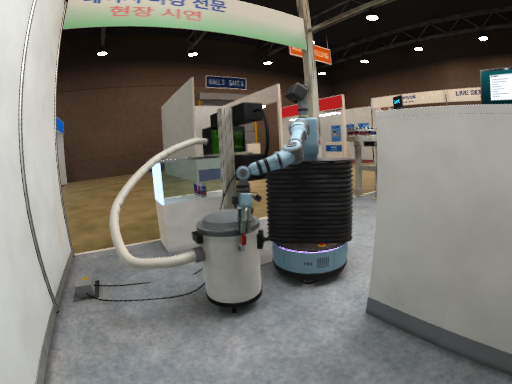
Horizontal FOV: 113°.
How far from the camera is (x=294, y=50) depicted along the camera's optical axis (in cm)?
837.7

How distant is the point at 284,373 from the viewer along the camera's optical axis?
810 mm

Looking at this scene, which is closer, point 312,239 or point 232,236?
point 232,236

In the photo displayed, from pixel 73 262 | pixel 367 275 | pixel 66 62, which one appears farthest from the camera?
pixel 66 62

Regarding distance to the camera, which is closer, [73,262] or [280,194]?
[280,194]

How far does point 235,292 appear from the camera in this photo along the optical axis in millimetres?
1184

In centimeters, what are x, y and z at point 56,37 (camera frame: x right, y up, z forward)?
(-172.5, 133.6, 148.3)

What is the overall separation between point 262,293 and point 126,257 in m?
0.779

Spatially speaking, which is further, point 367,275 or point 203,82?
point 203,82

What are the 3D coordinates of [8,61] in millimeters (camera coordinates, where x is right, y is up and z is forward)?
(-1130, 596, 683)

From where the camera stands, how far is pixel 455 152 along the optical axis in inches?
27.63

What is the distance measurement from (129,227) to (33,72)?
2.163 m

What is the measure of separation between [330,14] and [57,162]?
46.605 ft

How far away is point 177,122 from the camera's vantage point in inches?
327.49

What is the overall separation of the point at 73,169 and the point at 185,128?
812.3 cm

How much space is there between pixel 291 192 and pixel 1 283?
1484mm

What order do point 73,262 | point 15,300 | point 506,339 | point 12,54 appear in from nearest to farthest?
1. point 506,339
2. point 15,300
3. point 12,54
4. point 73,262

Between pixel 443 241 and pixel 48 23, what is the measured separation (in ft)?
8.754

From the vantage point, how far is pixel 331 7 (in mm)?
10029

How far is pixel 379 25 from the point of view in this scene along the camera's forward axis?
1168.9 cm

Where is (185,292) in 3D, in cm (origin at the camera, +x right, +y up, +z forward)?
(-42.7, -60.8, 145.0)

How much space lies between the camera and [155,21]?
204.2 centimetres

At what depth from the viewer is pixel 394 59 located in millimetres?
14483
